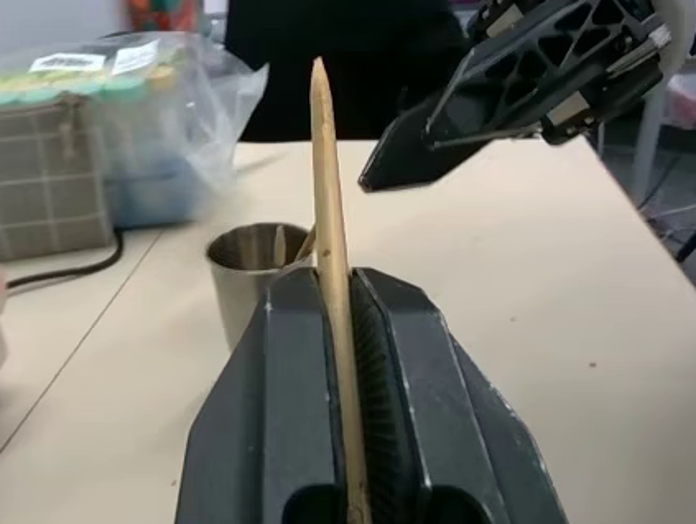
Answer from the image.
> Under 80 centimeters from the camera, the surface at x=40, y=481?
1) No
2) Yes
2
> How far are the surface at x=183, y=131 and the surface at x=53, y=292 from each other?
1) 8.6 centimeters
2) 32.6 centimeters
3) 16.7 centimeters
3
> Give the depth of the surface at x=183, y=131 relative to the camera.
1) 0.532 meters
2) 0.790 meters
1
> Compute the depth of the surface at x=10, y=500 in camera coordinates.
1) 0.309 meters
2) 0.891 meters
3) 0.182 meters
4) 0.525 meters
1
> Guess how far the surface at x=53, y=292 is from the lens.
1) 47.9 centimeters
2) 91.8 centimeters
1
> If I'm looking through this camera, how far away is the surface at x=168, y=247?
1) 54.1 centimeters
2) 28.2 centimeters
1
